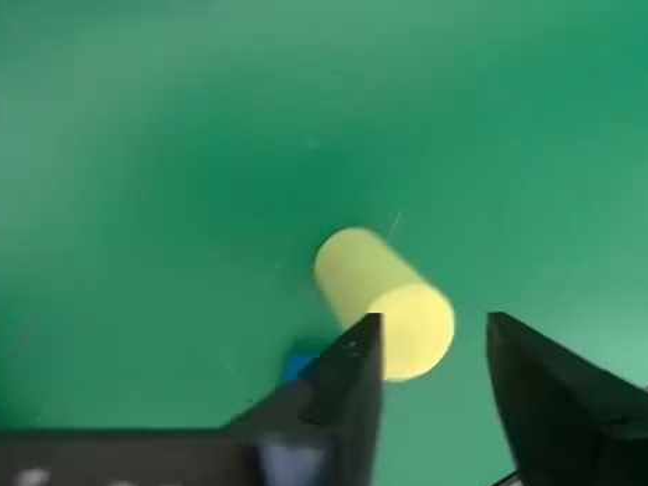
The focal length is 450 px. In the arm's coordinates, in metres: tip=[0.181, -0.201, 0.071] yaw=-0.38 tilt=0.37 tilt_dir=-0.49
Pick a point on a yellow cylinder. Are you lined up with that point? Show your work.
Yellow cylinder: at (386, 302)
Where the gripper would land: (412, 311)
Error right in the picture ≈ -0.007 m
Error up in the picture ≈ 0.004 m
Picture right, in the arm's axes = (cos(yaw), sin(yaw)) = (cos(-0.38), sin(-0.38)) = (0.929, -0.371)
Picture up, in the arm's axes = (-sin(yaw), cos(yaw)) = (0.371, 0.929)
Move = error right × picture right + error up × picture up = -0.007 × (0.929, -0.371) + 0.004 × (0.371, 0.929) = (-0.005, 0.006) m
New position = tip + move = (0.181, -0.201) + (-0.005, 0.006) = (0.176, -0.195) m
Length of the move = √((-0.005)² + 0.006²) = 0.008 m
Lined up (within 0.02 m)? 0.008 < 0.02, so yes
